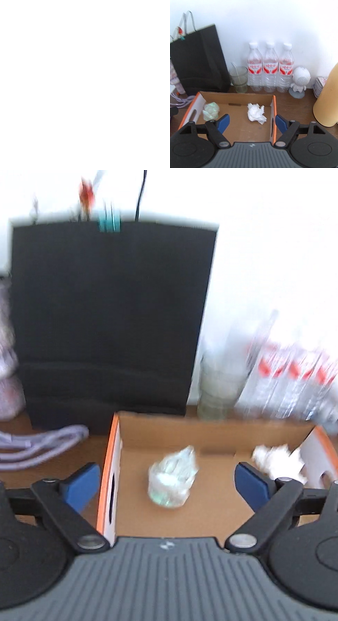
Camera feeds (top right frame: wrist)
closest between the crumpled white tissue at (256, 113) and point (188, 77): crumpled white tissue at (256, 113)
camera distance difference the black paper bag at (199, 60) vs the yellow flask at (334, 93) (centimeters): 8.7
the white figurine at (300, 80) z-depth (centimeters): 35.8
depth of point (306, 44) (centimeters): 32.4
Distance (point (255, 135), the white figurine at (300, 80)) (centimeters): 27.2
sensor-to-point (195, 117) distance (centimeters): 33.5
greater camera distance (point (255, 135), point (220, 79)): point (220, 79)
